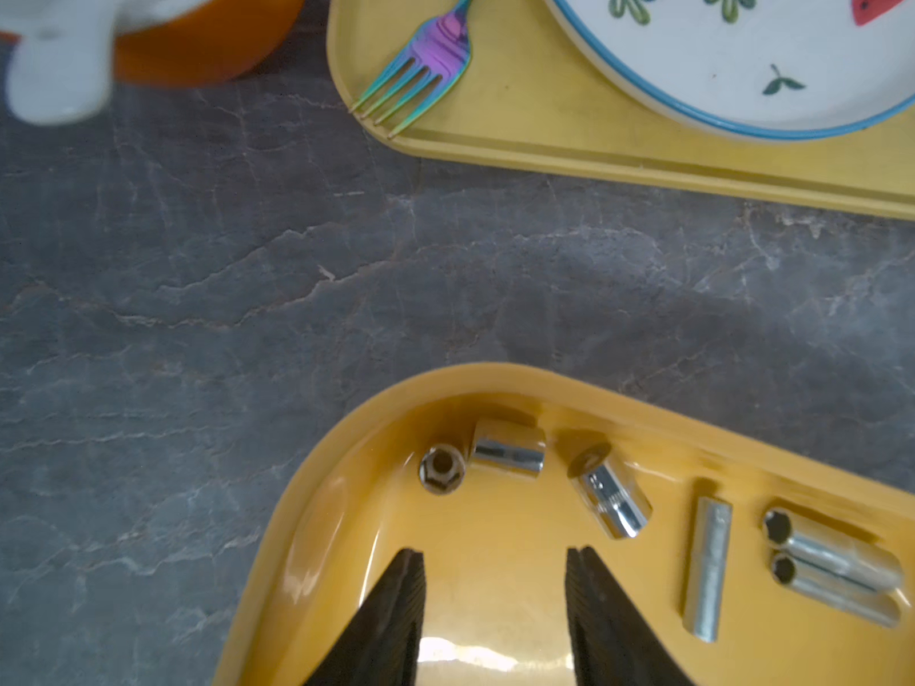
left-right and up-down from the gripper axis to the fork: Left 2cm, up 11cm
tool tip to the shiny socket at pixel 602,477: 5cm
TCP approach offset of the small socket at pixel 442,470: 3cm
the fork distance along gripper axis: 12cm
